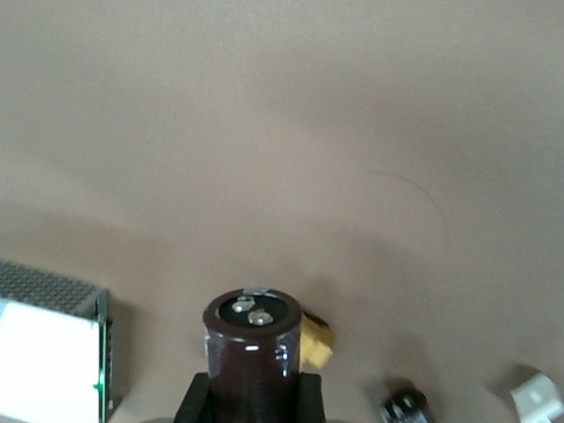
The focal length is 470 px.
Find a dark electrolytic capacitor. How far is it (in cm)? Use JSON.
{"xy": [252, 398], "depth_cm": 13.4}
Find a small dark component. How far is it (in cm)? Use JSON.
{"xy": [413, 417], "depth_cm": 28.8}
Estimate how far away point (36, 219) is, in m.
0.298
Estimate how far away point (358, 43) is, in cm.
22.9
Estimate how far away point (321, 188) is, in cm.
26.1
